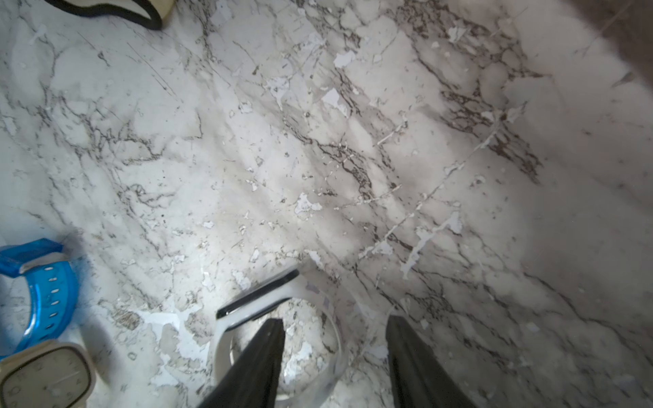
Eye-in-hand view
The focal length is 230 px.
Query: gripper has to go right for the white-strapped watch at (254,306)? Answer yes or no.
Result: No.
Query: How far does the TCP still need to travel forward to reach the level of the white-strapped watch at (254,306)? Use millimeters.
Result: 20 millimeters.
